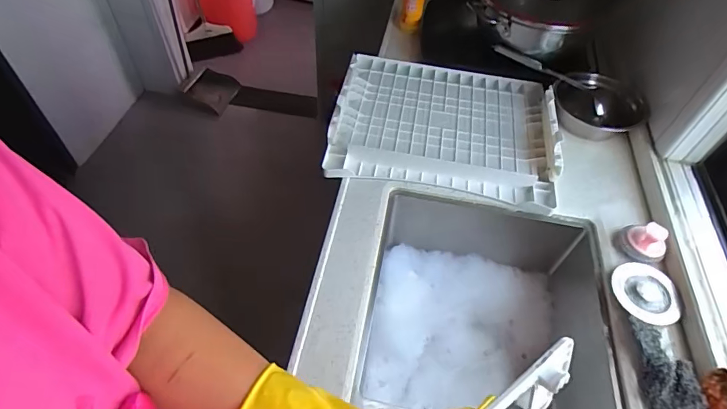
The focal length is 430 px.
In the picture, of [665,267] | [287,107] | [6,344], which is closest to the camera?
[6,344]

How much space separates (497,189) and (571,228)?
14.9cm

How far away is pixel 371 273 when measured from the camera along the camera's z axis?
2.294ft

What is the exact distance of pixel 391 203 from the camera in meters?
0.84

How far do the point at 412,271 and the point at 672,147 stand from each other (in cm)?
53.5

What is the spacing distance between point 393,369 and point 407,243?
0.26 m

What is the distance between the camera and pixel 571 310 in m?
0.84

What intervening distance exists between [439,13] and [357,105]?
37.6cm

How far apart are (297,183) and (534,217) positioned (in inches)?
65.73

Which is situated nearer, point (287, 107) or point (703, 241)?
point (703, 241)

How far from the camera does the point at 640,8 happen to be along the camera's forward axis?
871 millimetres

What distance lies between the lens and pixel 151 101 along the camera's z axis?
6.430 feet

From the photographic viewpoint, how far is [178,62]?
1895 mm

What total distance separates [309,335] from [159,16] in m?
1.63

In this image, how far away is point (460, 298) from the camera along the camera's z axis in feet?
2.86

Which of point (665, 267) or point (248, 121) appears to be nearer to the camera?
point (665, 267)

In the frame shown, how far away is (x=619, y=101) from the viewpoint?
0.88 m

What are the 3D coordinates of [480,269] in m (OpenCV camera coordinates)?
(0.244, 0.136, 0.904)

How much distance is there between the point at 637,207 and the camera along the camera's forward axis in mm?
857

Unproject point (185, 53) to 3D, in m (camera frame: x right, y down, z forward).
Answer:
(-0.825, -0.702, 2.005)

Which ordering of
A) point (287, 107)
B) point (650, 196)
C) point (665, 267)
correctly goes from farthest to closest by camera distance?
point (287, 107)
point (650, 196)
point (665, 267)

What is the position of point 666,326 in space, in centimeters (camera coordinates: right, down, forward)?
(45.5, 18.3, 65.0)

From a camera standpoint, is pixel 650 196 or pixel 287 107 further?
pixel 287 107
